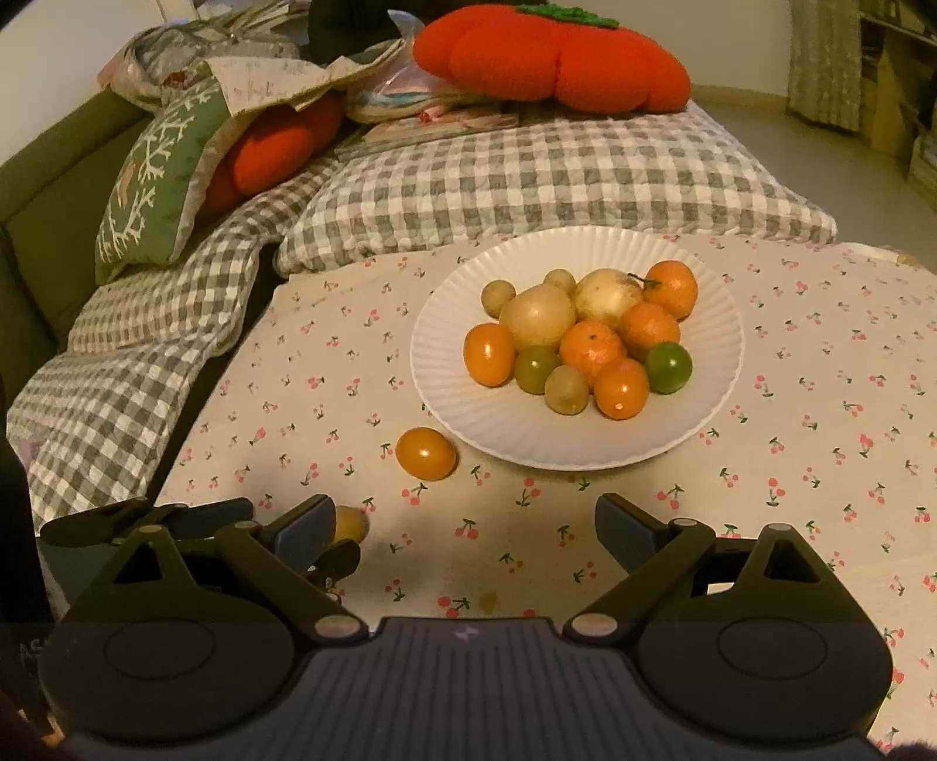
Of the glossy orange tomato located at (486,350) and the green embroidered pillow, the camera is farther from the green embroidered pillow.
From the image, the width of the glossy orange tomato located at (486,350) is estimated at 3.1 cm.
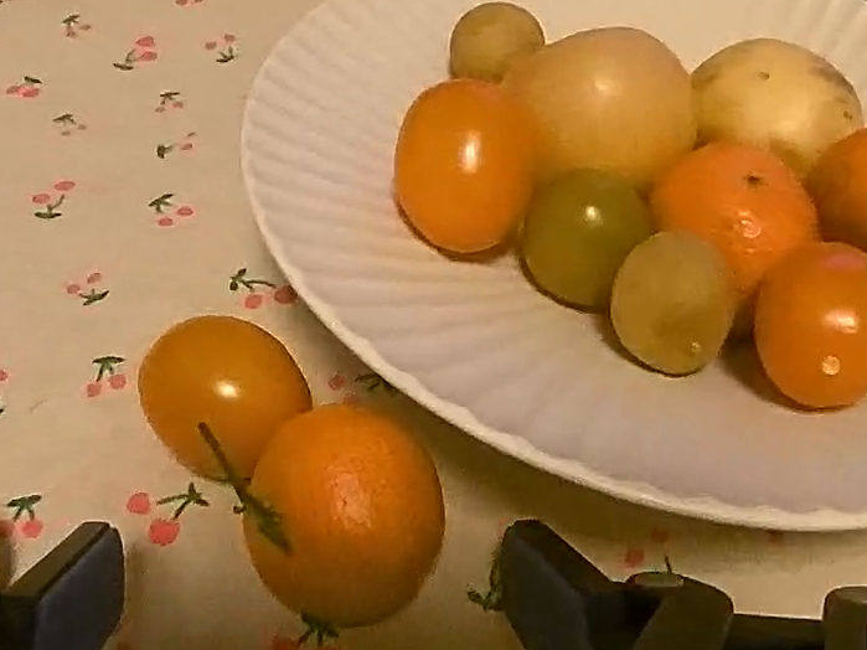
From the image, the width of the orange located at (342,499) is estimated at 3.4 cm.
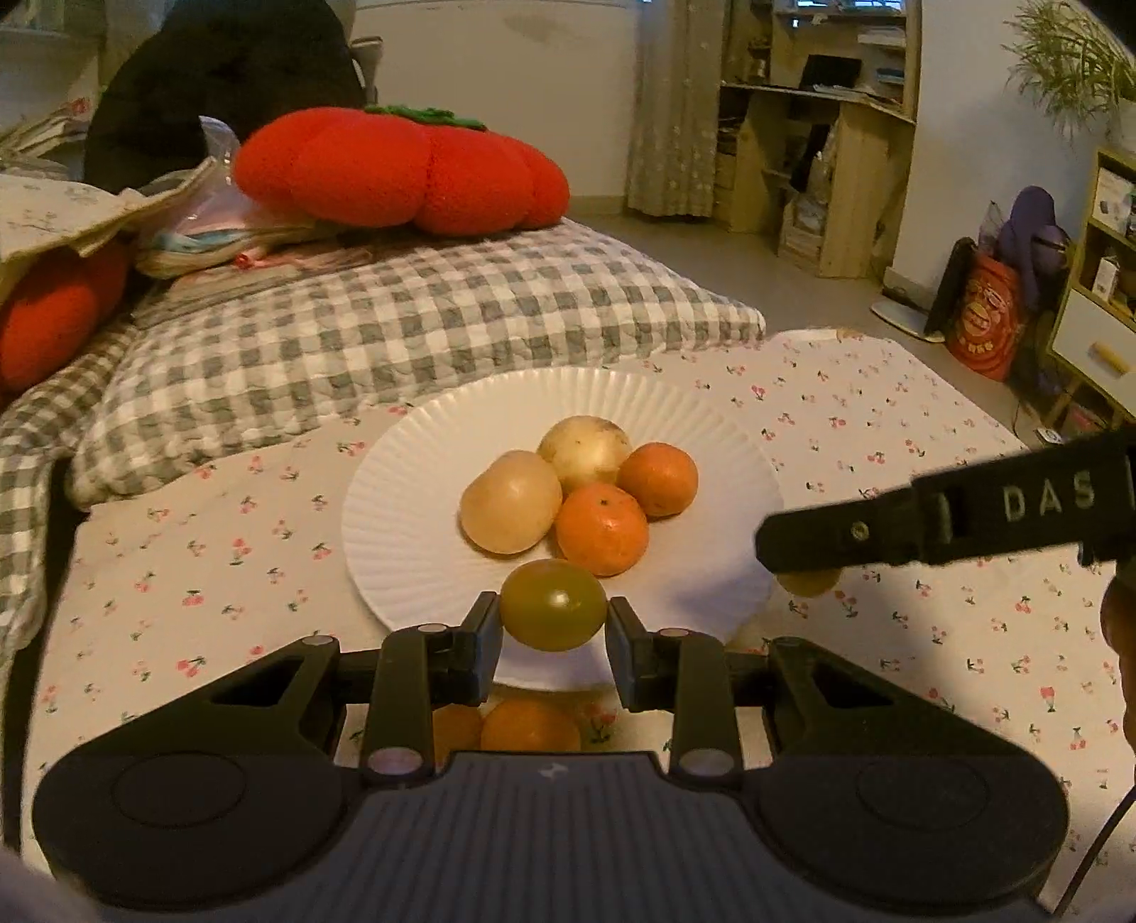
From the image, the width of the olive-green tomato located at (554,603) is estimated at 3.0 cm.
